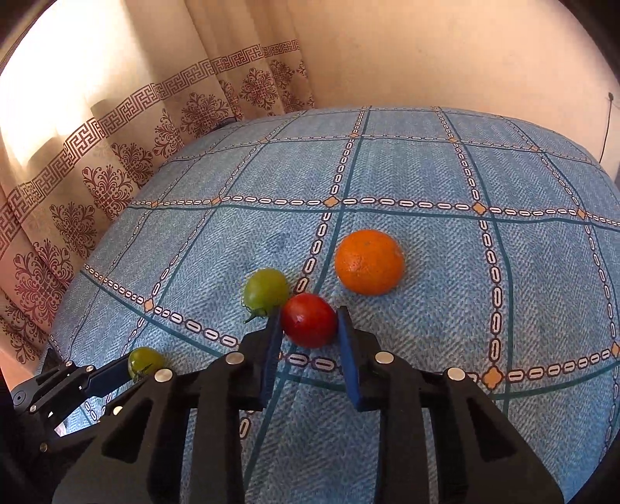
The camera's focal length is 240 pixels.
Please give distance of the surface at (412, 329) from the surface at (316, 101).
approximately 108.4 cm
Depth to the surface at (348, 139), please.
approximately 26.4 cm
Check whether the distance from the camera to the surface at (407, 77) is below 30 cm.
no
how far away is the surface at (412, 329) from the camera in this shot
approximately 11.8 cm
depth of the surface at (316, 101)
approximately 91.9 cm
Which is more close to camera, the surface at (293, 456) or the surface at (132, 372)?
the surface at (293, 456)
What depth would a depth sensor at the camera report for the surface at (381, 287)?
approximately 12.3 cm
